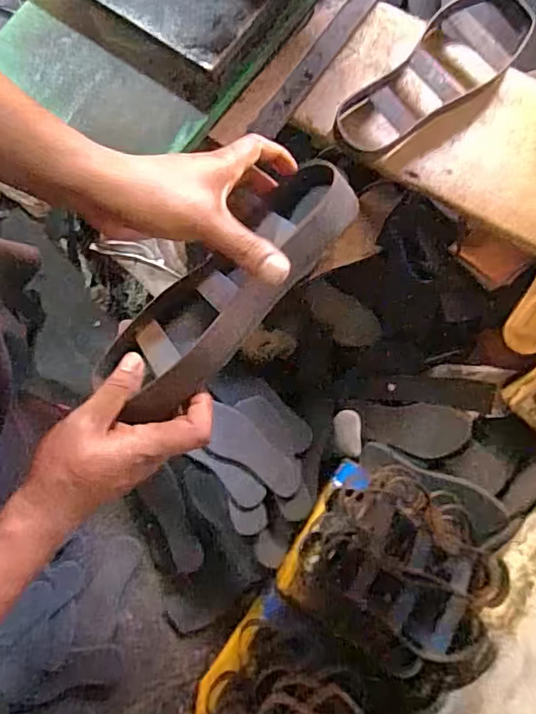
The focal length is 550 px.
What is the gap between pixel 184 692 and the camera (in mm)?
1233

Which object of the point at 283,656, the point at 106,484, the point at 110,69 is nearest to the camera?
the point at 106,484

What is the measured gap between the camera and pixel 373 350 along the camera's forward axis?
3.584 feet

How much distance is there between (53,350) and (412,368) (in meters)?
0.754

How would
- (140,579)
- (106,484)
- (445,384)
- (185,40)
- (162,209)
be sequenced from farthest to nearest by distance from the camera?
(140,579) > (445,384) > (185,40) > (106,484) > (162,209)

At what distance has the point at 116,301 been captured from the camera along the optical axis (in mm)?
1215

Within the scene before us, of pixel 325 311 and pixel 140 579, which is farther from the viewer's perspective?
pixel 140 579

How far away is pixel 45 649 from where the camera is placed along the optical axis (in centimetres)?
118.5

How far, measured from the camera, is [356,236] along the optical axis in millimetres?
995

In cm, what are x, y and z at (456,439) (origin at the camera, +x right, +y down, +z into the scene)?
(33.4, 14.0, 103.7)

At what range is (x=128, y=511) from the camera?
120.1 cm

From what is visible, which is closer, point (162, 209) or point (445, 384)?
point (162, 209)

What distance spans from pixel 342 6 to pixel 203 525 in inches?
38.89

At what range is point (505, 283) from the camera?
0.943 meters

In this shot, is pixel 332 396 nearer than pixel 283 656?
No

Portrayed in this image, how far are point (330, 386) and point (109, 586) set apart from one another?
2.041 feet

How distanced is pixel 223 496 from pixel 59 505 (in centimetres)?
77.1

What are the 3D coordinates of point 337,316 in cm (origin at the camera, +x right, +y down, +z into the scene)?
(13.5, -8.6, 109.8)

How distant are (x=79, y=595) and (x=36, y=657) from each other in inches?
5.34

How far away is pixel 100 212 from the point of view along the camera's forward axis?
337 millimetres

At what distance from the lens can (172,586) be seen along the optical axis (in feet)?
3.983

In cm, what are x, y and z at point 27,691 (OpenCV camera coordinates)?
(-48.1, 65.4, 117.6)

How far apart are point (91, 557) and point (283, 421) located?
495 millimetres
